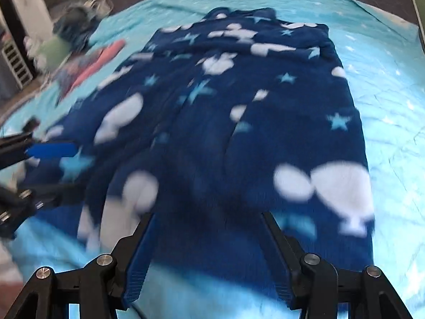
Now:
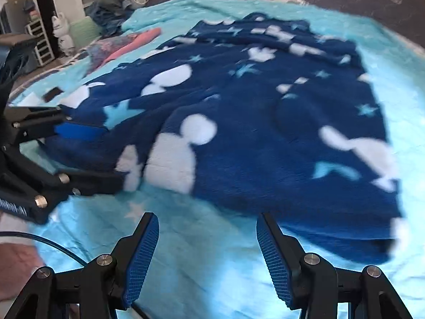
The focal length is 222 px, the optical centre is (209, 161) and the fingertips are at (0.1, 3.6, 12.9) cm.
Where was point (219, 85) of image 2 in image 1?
[168, 120]
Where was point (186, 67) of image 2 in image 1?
[137, 99]
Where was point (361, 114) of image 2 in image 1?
[333, 128]
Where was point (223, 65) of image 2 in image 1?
[176, 88]
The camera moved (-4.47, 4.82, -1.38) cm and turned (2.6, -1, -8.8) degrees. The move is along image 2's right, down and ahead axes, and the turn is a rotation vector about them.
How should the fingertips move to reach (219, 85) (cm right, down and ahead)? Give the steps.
Match in image 1: (168, 120)
Lens distortion: small
Without the rotation = (168, 120) rotated by (-2.6, 1, 8.8) degrees = (178, 125)
Parallax in x = 178 - 219 = -41 px
Pixels from centre = 178 - 209 = -31 px
Depth = (focal length * move right - pixels from centre * move ahead) / parallax = (222 * (-4.47) - (-31) * (-1.38)) / (-41) = (-992.34 - 42.78) / (-41) = -1035.12 / (-41) = 25.2 cm
Right of the camera ≈ 1.2 cm
Down from the camera ≈ -8.9 cm
From the fingertips = (right, down, depth) - fingertips = (1.2, -8.9, 25.2) - (0.1, 3.6, 12.9) = (1.1, -12.5, 12.3) cm
Between the fingers? no
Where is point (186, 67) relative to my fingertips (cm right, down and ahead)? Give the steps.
Match in image 1: (137, 99)
Lens distortion: too large to triangulate
Depth ≈ 28.8 cm
Right of the camera ≈ -3.2 cm
Down from the camera ≈ -13.0 cm
From the fingertips = (right, down, depth) - fingertips = (-3.2, -13.0, 28.8) - (0.1, 3.6, 12.9) = (-3.3, -16.6, 15.9) cm
Between the fingers? no
